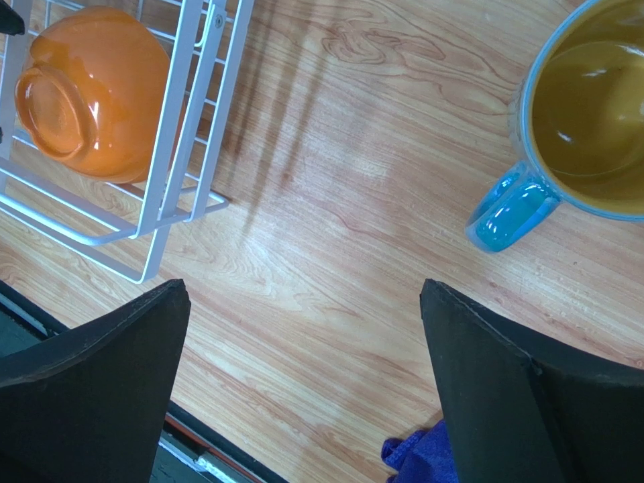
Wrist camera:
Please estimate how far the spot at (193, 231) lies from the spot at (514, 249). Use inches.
The 3D distance between the spot at (193, 231) and the spot at (514, 249) comes to 9.9 in.

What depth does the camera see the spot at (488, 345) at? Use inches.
The estimated depth of the spot at (488, 345) from the camera is 3.7 in.

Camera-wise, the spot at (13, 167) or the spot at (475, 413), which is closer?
Of the spot at (475, 413) and the spot at (13, 167), the one nearer the lens is the spot at (475, 413).

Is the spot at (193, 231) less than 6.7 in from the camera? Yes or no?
no

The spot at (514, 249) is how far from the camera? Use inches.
In this image, the depth of the spot at (514, 249) is roughly 11.3 in.

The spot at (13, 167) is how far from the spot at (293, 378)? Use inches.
A straight line from the spot at (293, 378) to the spot at (13, 167) would be 10.4 in long.

